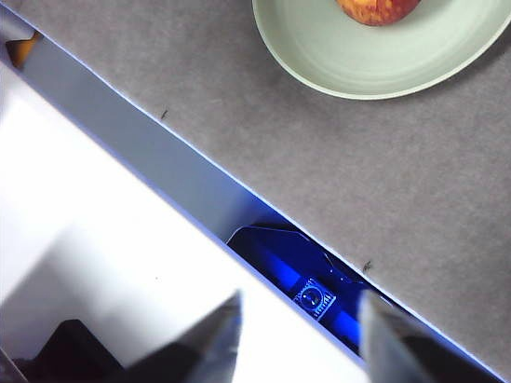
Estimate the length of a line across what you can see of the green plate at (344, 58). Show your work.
True span: about 15.2 cm
Opposite edges: (269, 49), (485, 49)
Span in pixels = 485 - 269 = 216 px
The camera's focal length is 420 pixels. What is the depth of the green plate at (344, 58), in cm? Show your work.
Depth = focal length * true span / span in pixels = 420 * 15.2 / 216 = 29.6 cm
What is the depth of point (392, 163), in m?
0.307
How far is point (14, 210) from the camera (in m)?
0.423
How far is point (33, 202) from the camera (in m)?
0.417
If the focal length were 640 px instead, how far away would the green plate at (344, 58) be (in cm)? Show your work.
Depth = focal length * true span / span in pixels = 640 * 15.2 / 216 = 45.0 cm
